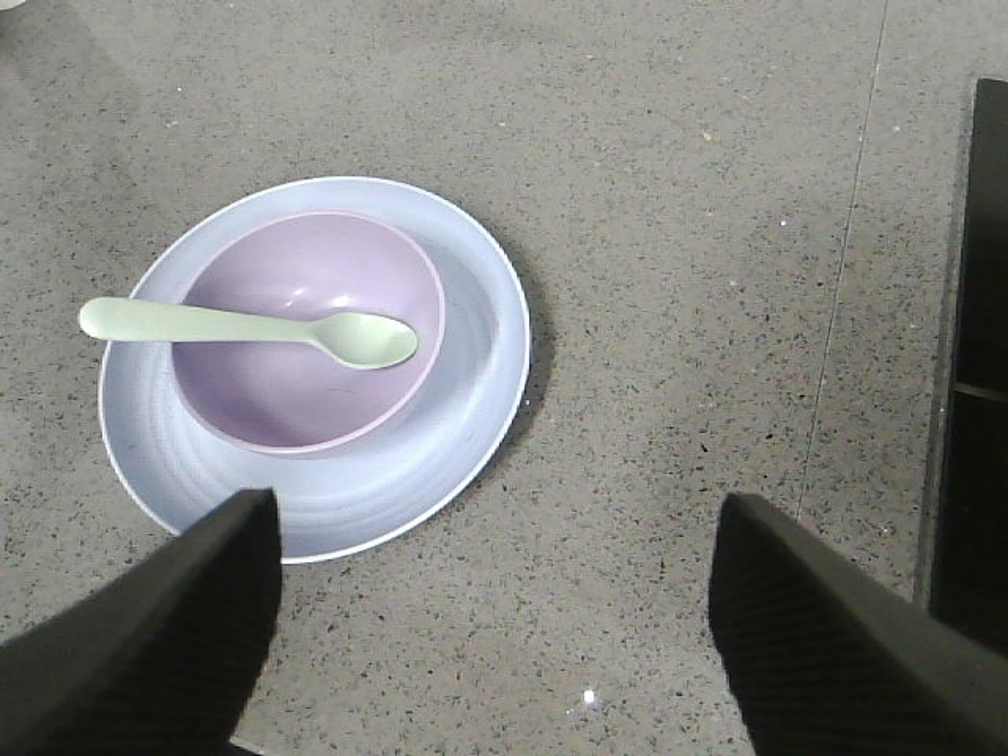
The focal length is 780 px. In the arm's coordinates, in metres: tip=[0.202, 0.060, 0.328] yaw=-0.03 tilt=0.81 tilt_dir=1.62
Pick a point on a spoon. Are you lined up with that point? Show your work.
Spoon: at (358, 339)
Spot straight below the gripper: (534, 660)
Gap right in the image ≈ -0.090 m
Gap up in the image ≈ 0.154 m
Image right, in the arm's axes = (cos(yaw), sin(yaw)) = (cos(-0.03), sin(-0.03)) = (1.000, -0.030)
Image up, in the arm's axes = (-sin(yaw), cos(yaw)) = (0.030, 1.000)
Move = gap right × image right + gap up × image up = -0.090 × (1.000, -0.030) + 0.154 × (0.030, 1.000) = (-0.085, 0.157) m
New position = tip + move = (0.202, 0.060) + (-0.085, 0.157) = (0.117, 0.217) m
Distance to move = √((-0.085)² + 0.157²) = 0.179 m
Lined up (within 0.02 m)? 0.179 ≥ 0.02, so no
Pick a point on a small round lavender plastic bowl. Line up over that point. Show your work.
Small round lavender plastic bowl: at (281, 400)
Spot straight below the gripper: (534, 660)
Gap right in the image ≈ -0.129 m
Gap up in the image ≈ 0.124 m
Image right, in the arm's axes = (cos(yaw), sin(yaw)) = (cos(-0.03), sin(-0.03)) = (1.000, -0.030)
Image up, in the arm's axes = (-sin(yaw), cos(yaw)) = (0.030, 1.000)
Move = gap right × image right + gap up × image up = -0.129 × (1.000, -0.030) + 0.124 × (0.030, 1.000) = (-0.125, 0.128) m
New position = tip + move = (0.202, 0.060) + (-0.125, 0.128) = (0.077, 0.188) m
Distance to move = √((-0.125)² + 0.128²) = 0.179 m
Already lined up (within 0.02 m)? 0.179 ≥ 0.02, so no
